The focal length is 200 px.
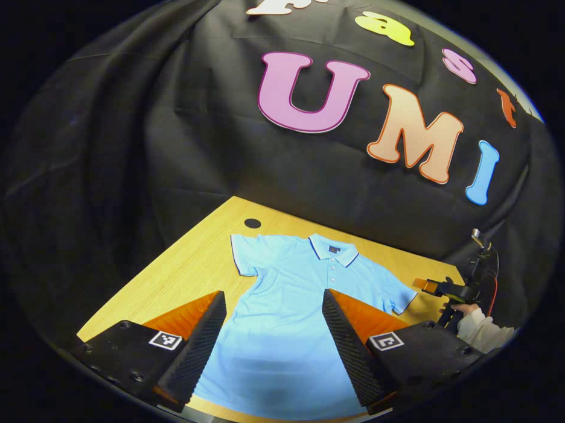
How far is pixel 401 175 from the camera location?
1.704 feet

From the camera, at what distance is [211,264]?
391mm

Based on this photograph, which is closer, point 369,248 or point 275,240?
point 275,240

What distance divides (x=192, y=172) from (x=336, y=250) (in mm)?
572

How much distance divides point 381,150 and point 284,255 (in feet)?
1.470

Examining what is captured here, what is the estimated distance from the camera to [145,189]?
63.6 cm

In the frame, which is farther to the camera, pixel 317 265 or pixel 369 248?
pixel 369 248

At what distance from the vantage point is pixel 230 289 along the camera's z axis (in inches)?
13.70

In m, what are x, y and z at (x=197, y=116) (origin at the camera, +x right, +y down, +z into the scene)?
(-0.286, -0.367, 0.534)

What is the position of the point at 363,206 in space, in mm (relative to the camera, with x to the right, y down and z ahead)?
(268, -20, 603)

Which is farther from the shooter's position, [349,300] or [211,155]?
[211,155]

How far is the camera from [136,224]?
63.1cm

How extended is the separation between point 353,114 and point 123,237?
0.946 m

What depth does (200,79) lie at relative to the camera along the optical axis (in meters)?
0.455

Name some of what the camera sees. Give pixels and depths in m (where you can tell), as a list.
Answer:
- wooden table (192, 276): 0.345 m
- light blue polo shirt (290, 319): 0.311 m
- white sleeve (480, 328)

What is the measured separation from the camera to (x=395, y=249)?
62.3cm

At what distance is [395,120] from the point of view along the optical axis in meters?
0.441

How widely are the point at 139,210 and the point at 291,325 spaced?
729 mm
